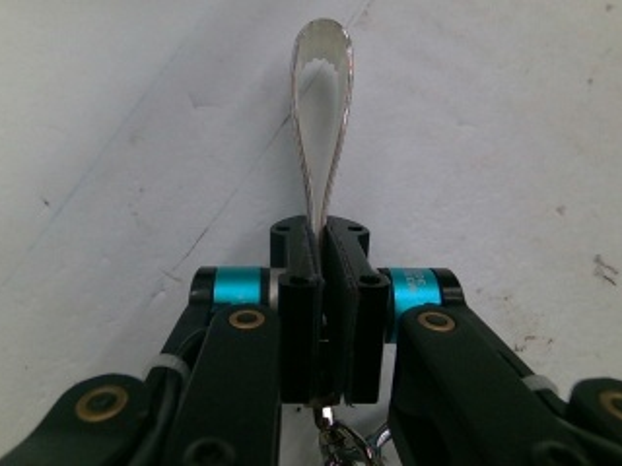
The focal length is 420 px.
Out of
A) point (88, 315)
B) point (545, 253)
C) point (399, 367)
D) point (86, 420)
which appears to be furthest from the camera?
point (545, 253)

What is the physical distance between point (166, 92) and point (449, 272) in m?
0.087

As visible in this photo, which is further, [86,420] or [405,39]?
[405,39]

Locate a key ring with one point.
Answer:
[339,437]

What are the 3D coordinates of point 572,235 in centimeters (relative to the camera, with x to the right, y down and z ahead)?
(7.5, 0.1, 12.8)

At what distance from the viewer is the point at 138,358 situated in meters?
0.105

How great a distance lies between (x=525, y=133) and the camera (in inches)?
5.13

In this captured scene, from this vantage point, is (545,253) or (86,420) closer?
(86,420)

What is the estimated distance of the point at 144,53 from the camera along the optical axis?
4.53 inches

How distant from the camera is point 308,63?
0.116 m

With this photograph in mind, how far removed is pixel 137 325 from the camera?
0.105m

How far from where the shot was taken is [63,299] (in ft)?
0.339

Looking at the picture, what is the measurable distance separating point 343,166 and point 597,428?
8.0cm

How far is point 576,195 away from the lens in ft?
0.427

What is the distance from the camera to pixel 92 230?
0.107 m

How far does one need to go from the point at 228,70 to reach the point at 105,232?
0.185 feet

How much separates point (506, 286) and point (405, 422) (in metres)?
0.064

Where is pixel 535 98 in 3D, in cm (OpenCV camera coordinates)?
(6.7, -4.1, 13.2)

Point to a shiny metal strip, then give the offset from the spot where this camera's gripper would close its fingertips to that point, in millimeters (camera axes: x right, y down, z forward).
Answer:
(321, 117), offset (3, -39, 1)
